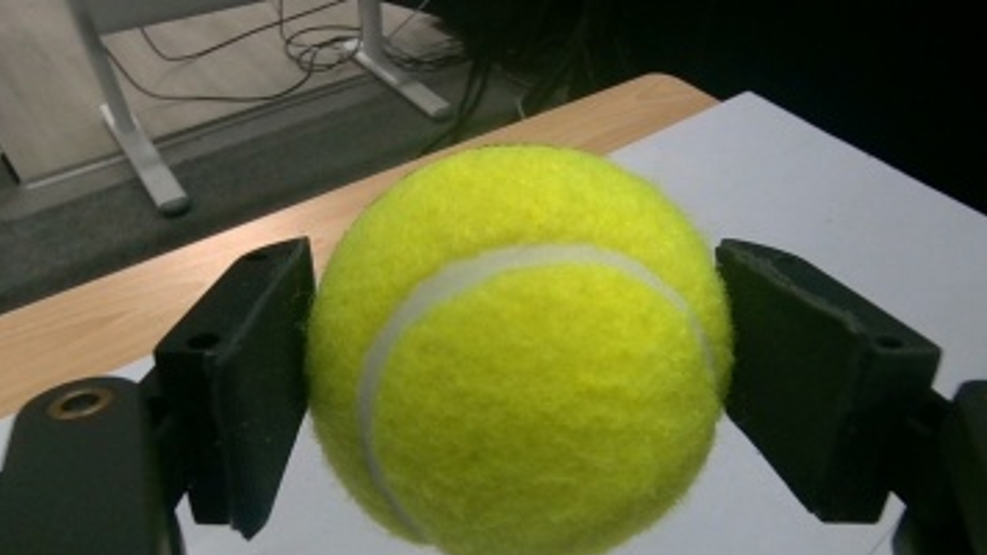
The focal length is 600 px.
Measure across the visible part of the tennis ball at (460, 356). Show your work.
True size ≈ 6.7 cm
Edge pixels: (309, 356), (730, 356)
Size in the image = 730 − 309 = 421 px
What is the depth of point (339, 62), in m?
2.071
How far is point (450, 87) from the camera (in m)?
2.019
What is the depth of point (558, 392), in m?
0.079
